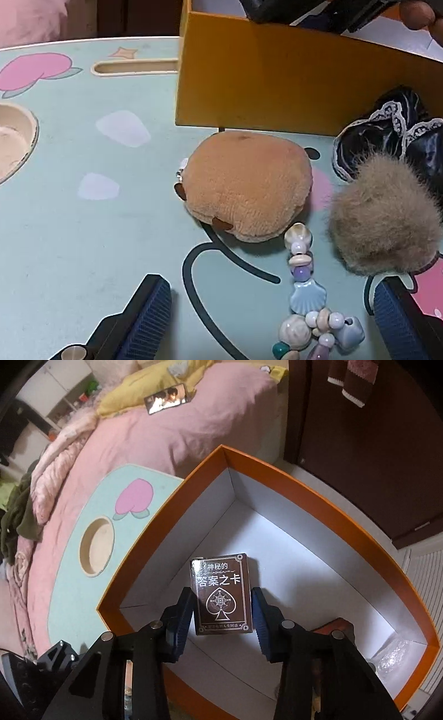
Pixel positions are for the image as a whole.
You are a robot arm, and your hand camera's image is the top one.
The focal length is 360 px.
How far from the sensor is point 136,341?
8.4 cm

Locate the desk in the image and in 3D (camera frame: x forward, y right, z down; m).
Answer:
(9, 266), at (0.122, -0.085, 0.033)

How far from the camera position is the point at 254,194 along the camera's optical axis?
13.1 centimetres

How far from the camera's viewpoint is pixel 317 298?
4.53 inches

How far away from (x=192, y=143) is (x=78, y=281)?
9.2cm

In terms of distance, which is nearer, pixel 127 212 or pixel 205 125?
pixel 127 212

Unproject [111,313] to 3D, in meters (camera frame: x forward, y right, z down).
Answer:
(0.117, -0.040, 0.046)

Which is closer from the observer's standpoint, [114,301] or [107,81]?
[114,301]

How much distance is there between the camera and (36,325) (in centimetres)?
10.8

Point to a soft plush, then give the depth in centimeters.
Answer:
[246, 190], 13.2 centimeters

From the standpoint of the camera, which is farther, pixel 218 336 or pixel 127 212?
pixel 127 212

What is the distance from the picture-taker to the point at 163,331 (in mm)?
108

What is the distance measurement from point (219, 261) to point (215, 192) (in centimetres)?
2.8

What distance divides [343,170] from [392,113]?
4.1 cm

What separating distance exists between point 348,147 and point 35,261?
6.23 inches

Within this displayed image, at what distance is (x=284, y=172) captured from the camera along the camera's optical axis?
138mm

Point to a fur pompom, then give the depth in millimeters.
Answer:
(380, 216), 117 millimeters

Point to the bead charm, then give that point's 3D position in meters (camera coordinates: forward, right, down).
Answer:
(310,319), at (0.115, 0.030, 0.048)

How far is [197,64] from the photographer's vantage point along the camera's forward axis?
16.2 centimetres

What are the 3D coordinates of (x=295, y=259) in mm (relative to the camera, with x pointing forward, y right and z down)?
(122, 26, 28)

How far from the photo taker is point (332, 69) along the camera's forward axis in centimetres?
16.7
